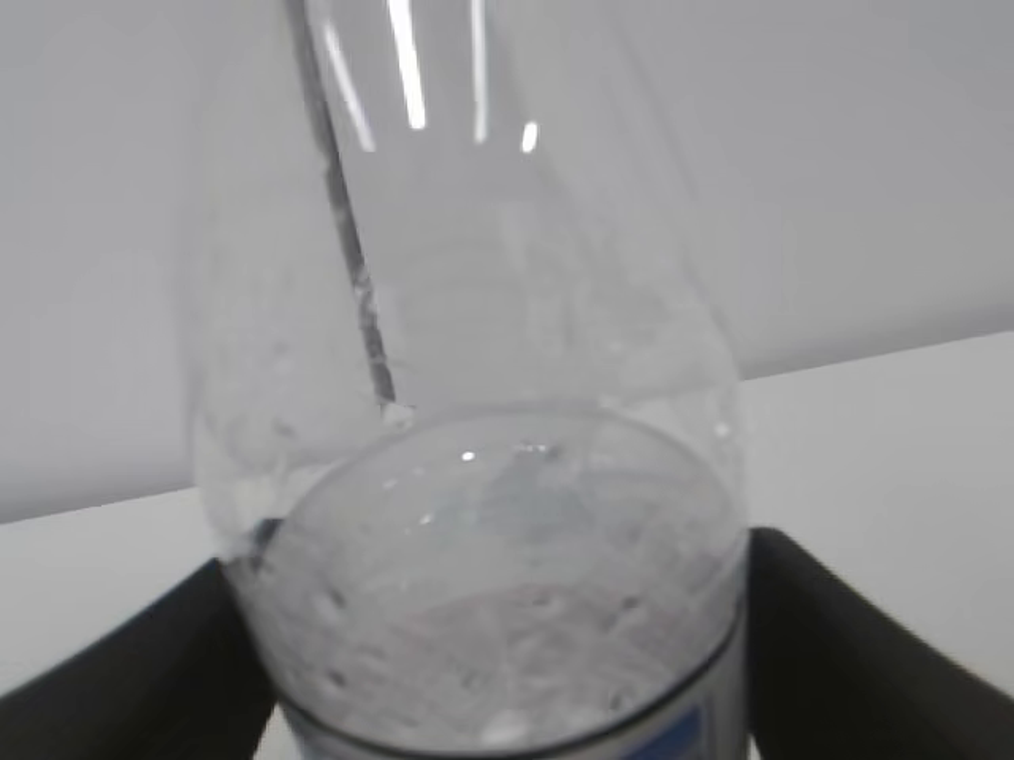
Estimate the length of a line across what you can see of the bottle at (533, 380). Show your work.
Actual span ≈ 24.9 cm
Endpoints: (189, 380), (735, 380)
Span in the image = 735 - 189 = 546 px
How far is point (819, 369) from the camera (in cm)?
36.3
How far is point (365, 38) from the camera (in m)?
0.30
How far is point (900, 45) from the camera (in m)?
0.32
